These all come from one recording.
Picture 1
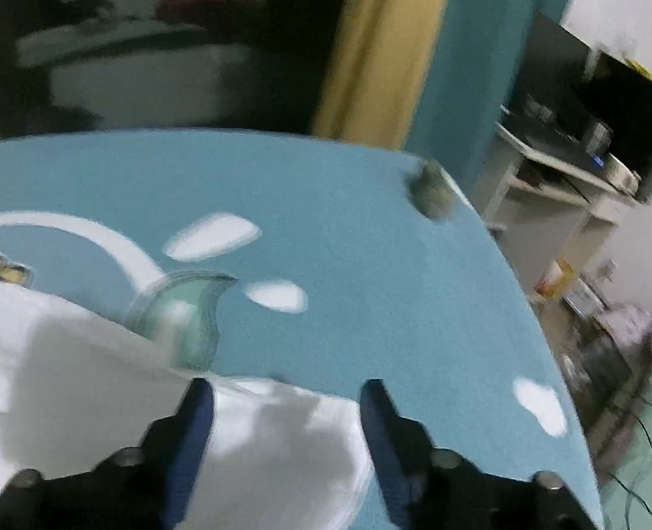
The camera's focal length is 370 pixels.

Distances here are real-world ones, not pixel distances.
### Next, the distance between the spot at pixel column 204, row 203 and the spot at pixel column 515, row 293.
Best guess: 268 mm.

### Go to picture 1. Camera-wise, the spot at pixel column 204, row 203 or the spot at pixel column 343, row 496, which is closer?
The spot at pixel column 343, row 496 is closer.

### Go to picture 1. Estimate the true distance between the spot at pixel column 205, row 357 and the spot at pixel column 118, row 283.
About 82 mm apart.

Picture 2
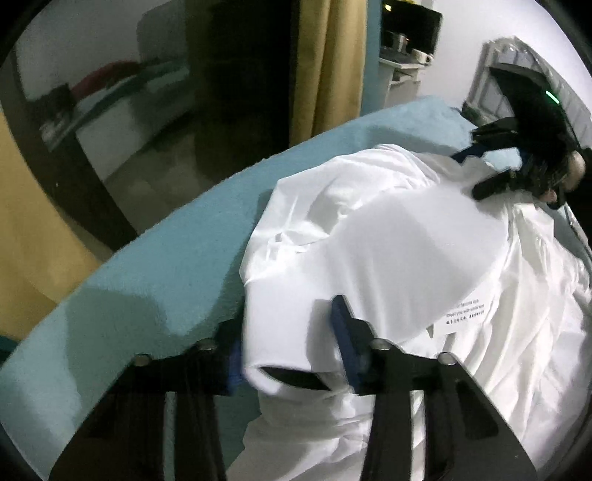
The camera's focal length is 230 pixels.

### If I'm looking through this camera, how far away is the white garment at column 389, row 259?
133 mm, roughly.

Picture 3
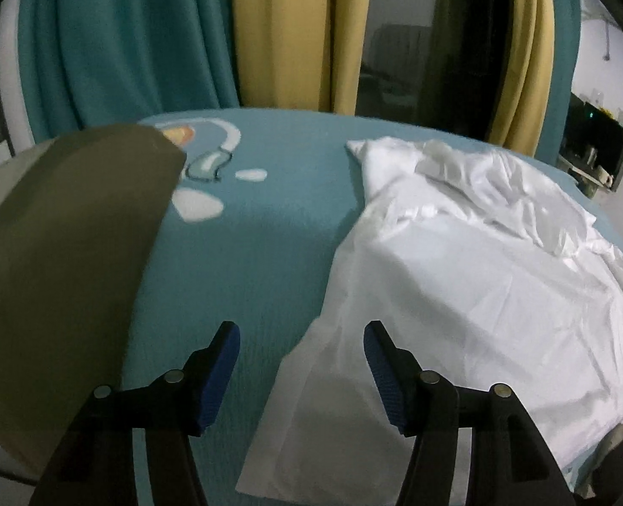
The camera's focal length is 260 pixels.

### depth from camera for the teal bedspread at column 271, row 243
The depth is 188 mm.

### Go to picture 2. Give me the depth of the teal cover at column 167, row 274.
The camera is 132 mm from the teal cover at column 167, row 274.

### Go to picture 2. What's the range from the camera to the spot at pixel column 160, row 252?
141 mm from the camera.

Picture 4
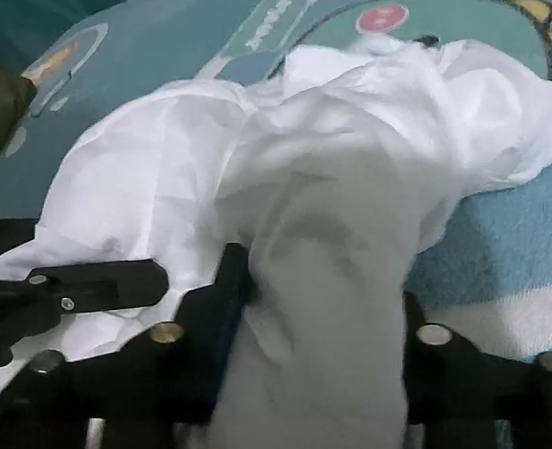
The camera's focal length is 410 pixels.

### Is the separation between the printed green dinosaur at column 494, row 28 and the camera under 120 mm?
no

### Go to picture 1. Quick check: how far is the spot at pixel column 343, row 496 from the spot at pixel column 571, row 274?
Somewhere around 1514 mm.

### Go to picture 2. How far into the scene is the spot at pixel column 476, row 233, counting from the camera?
The depth is 143 mm.

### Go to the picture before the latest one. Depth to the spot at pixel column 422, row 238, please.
Depth: 180 mm.

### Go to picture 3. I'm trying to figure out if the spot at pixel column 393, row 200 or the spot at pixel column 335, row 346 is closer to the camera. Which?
The spot at pixel column 335, row 346, I think.

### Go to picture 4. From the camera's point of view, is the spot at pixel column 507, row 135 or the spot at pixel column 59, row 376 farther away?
It's the spot at pixel column 507, row 135.

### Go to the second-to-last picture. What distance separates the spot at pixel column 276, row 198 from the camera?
I'd estimate 227 mm.

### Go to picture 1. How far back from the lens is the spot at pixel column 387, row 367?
The spot at pixel column 387, row 367 sits about 203 mm away.

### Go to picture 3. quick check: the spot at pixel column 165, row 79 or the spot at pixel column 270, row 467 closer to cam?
The spot at pixel column 270, row 467 is in front.

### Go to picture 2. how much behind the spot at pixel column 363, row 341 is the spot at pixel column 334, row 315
by 29 mm

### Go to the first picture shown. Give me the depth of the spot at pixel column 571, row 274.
Roughly 1269 mm.

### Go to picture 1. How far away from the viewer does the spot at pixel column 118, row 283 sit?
It's about 208 mm away.

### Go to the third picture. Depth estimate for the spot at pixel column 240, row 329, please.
Maybe 140 mm.

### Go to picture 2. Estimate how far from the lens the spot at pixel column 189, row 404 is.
The camera is 46 mm from the spot at pixel column 189, row 404.

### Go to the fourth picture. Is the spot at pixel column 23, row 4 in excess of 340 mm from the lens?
yes

